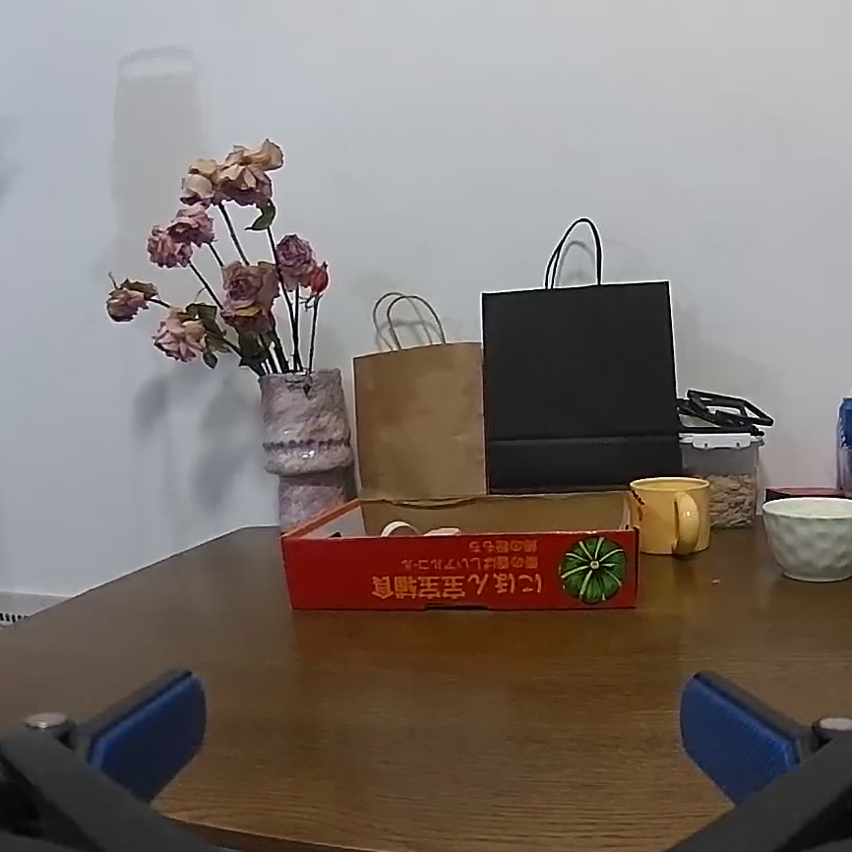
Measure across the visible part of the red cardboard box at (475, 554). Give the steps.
Physical size ~ 32.9 cm
Edges: (284, 561), (637, 549)
Size in pixels = sqrt((637 - 284)**2 + (561 - 549)**2) = 353 px
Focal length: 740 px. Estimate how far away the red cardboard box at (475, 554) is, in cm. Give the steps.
Depth = focal length * physical size / size in pixels = 740 * 32.9 / 353 = 69.0 cm
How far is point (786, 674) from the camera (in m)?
0.456
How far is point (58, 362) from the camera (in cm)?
130.4
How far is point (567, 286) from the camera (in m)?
1.034
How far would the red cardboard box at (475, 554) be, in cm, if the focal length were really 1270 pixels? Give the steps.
Depth = focal length * physical size / size in pixels = 1270 * 32.9 / 353 = 118.4 cm
